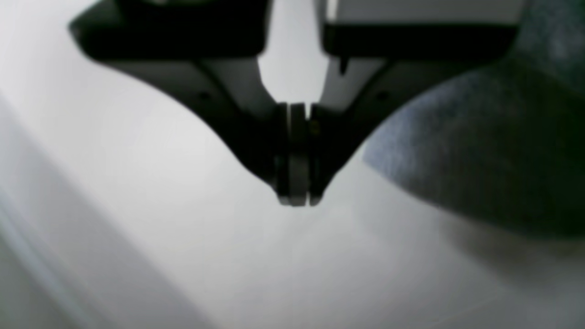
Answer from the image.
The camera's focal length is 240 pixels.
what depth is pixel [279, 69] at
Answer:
~22.8 cm
